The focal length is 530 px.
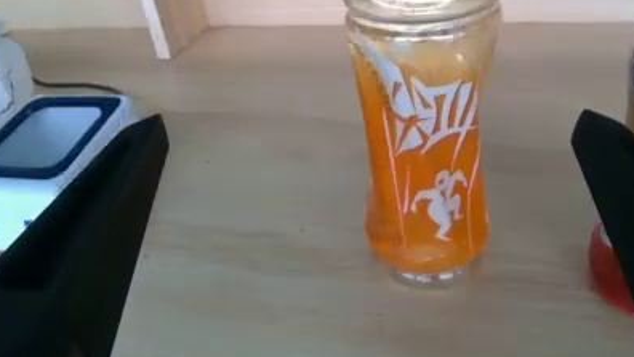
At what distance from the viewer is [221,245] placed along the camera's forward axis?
31.8cm

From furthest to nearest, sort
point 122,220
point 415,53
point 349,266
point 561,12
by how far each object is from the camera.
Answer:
point 561,12
point 349,266
point 415,53
point 122,220

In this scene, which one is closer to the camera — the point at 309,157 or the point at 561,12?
the point at 309,157

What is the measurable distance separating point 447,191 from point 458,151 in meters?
0.02

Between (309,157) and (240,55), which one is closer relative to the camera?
(309,157)

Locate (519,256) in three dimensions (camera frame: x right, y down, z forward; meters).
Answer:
(0.110, 0.043, 0.281)

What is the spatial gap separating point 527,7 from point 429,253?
37.2 centimetres

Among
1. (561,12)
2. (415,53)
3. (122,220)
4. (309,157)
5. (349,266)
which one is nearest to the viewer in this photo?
(122,220)

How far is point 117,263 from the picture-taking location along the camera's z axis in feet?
0.31

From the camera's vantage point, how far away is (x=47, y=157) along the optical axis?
32.8 centimetres

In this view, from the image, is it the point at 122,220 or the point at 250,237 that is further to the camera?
the point at 250,237

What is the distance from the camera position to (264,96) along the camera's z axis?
1.523 feet

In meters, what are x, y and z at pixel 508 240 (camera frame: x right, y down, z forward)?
(0.108, 0.035, 0.291)

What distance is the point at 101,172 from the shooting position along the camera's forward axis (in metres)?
0.10

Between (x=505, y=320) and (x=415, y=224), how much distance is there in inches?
2.45

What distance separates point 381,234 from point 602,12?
39.4cm

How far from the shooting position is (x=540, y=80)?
1.398 ft

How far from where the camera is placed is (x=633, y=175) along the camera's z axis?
0.10 m

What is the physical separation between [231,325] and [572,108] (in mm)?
296

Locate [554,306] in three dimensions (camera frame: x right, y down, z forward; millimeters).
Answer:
(116, 63, 252)

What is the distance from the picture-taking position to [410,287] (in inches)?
10.77

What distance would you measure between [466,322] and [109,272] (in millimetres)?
200

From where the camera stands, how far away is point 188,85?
1.659 feet
